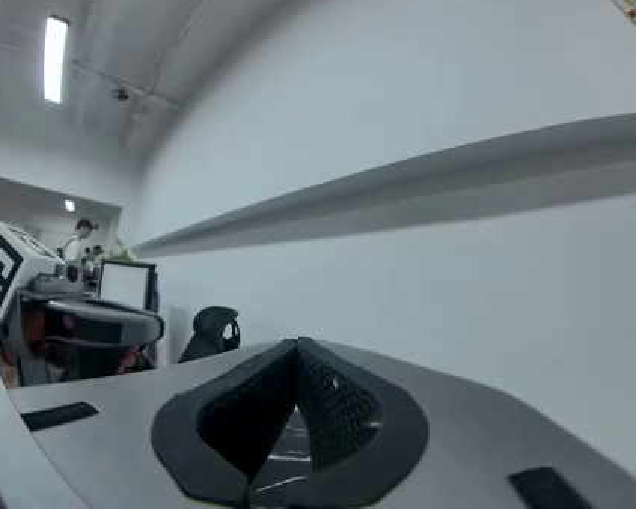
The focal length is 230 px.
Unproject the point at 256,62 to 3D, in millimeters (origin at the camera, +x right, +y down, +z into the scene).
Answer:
(-387, -1284, 1176)

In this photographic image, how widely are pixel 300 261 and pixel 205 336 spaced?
1.743 ft

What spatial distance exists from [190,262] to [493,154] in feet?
6.384

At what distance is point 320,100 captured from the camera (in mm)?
804

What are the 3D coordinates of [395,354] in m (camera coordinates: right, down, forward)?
(0.252, 0.325, 0.705)

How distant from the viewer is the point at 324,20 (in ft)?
2.729

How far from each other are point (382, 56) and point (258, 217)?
0.948 m

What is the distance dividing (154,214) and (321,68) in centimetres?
223.1

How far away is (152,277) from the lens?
1211 millimetres

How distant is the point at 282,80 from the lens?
0.975 meters

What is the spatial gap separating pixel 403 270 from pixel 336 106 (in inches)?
25.12

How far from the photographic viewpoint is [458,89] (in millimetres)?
497

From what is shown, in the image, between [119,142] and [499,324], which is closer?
[499,324]

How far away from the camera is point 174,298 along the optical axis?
6.034 ft

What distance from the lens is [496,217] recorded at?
22.15 inches

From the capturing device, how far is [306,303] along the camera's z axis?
948 mm

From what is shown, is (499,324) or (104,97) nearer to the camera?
(499,324)

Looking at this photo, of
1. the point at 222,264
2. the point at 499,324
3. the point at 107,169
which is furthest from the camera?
the point at 107,169

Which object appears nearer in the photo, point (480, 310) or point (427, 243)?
point (480, 310)

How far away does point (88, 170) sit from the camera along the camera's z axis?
2285 millimetres

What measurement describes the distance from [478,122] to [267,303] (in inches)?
42.43

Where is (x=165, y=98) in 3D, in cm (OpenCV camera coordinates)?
(-177.7, -181.2, 194.3)

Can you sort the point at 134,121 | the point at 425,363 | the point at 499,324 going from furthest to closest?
the point at 134,121
the point at 425,363
the point at 499,324
